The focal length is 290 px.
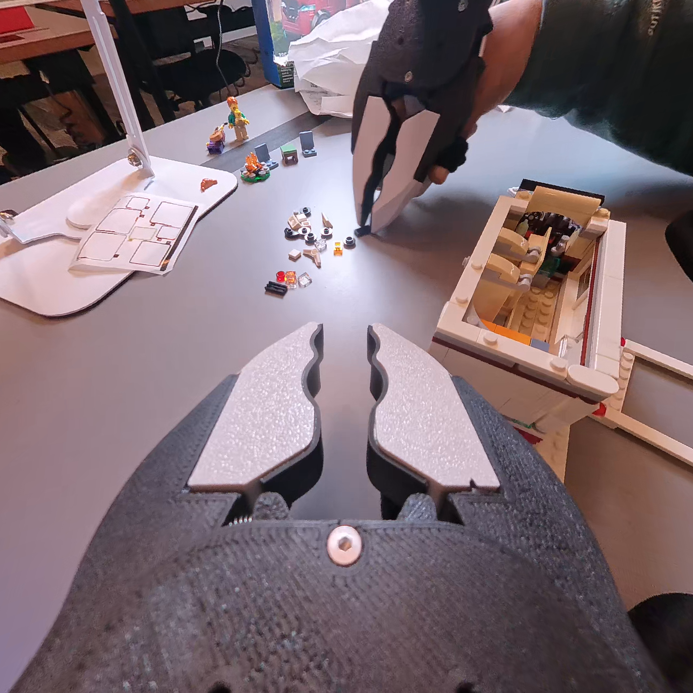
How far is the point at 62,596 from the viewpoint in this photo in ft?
0.410

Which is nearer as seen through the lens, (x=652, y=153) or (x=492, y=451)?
(x=492, y=451)

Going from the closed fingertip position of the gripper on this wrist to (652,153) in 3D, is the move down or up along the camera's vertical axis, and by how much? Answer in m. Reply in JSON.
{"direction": "up", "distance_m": 0.153}

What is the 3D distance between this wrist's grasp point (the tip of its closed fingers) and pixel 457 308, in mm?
53

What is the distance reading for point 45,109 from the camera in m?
2.310

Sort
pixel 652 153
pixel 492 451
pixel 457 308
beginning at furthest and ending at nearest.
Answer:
pixel 652 153 → pixel 457 308 → pixel 492 451

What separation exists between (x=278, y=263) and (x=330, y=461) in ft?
0.544

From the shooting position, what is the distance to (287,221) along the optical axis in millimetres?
277

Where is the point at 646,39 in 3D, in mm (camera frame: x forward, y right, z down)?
(194, 201, -205)

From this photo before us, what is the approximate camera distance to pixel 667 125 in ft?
0.728

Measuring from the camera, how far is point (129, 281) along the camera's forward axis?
236mm

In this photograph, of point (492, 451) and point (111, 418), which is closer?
point (492, 451)

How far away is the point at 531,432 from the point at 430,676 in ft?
0.421

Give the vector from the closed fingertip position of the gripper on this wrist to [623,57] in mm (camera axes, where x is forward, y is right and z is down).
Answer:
(58, 193, -192)

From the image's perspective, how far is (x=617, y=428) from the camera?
16.0 cm

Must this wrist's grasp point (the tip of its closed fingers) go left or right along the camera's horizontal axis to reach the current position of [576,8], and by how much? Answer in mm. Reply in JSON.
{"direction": "right", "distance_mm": 152}

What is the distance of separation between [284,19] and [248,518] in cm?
65.5

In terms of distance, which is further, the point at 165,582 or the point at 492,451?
the point at 492,451

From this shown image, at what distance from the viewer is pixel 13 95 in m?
0.993

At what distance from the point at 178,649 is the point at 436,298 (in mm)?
215

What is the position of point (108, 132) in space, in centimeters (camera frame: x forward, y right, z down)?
(141.5, -115.9, -104.3)

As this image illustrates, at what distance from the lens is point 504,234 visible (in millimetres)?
149

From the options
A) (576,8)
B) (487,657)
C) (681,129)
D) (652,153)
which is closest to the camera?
(487,657)

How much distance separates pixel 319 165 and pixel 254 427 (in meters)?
0.352

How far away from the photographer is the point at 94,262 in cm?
23.7

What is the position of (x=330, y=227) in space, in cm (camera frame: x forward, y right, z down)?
(26.9, -1.5, -11.0)

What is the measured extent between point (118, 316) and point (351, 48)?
42.0cm
